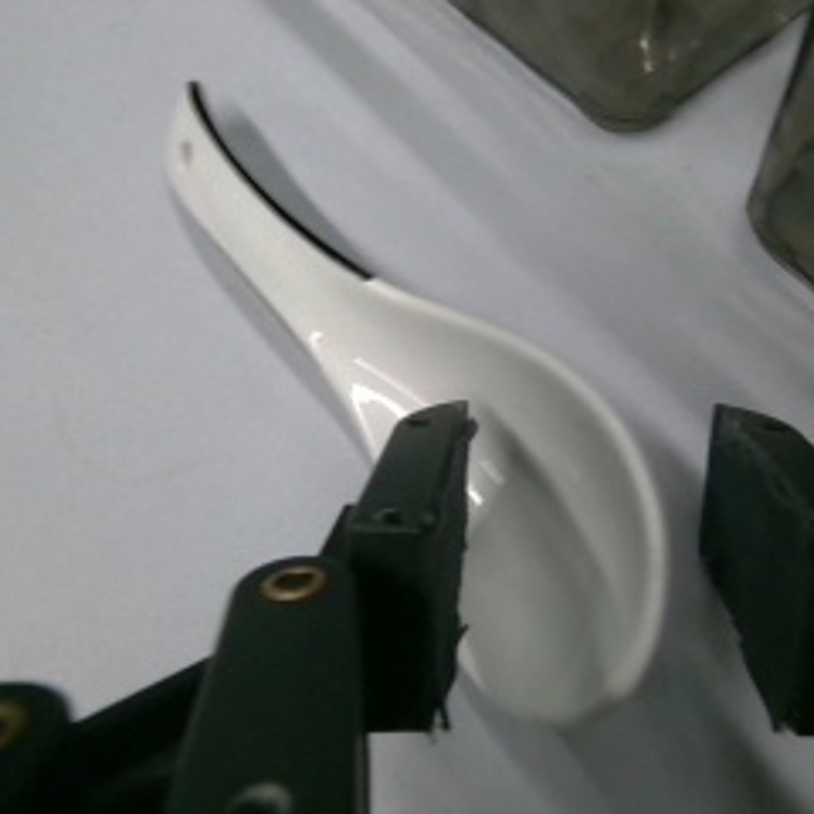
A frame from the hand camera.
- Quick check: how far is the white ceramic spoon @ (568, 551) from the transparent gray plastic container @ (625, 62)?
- 83 millimeters
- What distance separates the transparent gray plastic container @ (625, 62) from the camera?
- 126 millimeters
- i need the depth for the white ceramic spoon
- 111 millimeters
